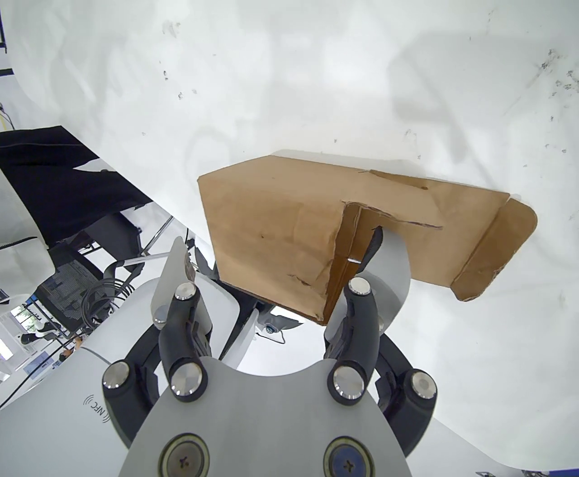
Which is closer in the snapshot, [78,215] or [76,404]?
[76,404]

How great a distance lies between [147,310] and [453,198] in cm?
37.6

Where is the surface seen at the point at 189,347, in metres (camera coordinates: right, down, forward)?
(-0.027, 0.036, 0.067)

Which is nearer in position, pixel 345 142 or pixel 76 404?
pixel 345 142

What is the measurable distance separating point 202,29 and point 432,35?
14.6cm

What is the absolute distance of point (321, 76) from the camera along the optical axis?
0.129 metres

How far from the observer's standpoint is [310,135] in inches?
5.97

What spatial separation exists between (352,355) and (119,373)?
0.072 metres

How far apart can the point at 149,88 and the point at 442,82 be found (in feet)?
0.755

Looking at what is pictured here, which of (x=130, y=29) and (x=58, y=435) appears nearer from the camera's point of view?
(x=130, y=29)

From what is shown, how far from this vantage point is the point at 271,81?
0.475ft

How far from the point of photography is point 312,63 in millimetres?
128

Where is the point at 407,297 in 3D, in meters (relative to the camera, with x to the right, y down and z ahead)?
(0.114, 0.058, 0.184)

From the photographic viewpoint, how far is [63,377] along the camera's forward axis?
0.250 metres

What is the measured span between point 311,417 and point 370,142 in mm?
143

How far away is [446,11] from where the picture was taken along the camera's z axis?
0.088 meters

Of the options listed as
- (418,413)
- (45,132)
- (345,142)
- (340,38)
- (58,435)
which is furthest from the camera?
(45,132)

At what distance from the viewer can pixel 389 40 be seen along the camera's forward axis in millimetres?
105

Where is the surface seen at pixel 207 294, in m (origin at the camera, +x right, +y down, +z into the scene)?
(-0.121, 0.110, 0.381)

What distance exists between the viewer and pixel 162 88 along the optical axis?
7.43 inches

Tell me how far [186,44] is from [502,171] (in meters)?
0.227

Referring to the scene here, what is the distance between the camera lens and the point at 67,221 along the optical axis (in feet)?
1.871

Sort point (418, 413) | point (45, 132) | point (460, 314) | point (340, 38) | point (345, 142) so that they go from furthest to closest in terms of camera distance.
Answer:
point (45, 132) → point (460, 314) → point (345, 142) → point (340, 38) → point (418, 413)
